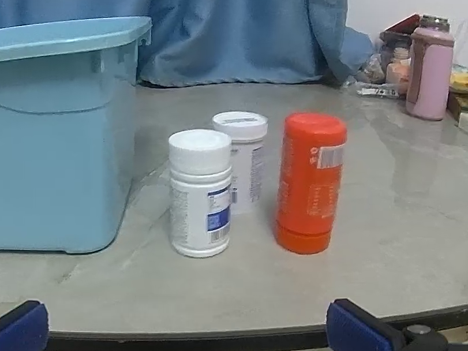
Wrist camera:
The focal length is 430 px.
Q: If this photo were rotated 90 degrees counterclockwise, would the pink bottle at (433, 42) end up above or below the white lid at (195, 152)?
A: Above
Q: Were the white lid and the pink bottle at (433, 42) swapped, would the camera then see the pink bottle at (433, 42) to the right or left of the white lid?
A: Left
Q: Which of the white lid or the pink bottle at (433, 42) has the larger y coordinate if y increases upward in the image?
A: The pink bottle
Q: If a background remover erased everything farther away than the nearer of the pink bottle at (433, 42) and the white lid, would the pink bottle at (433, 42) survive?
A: No
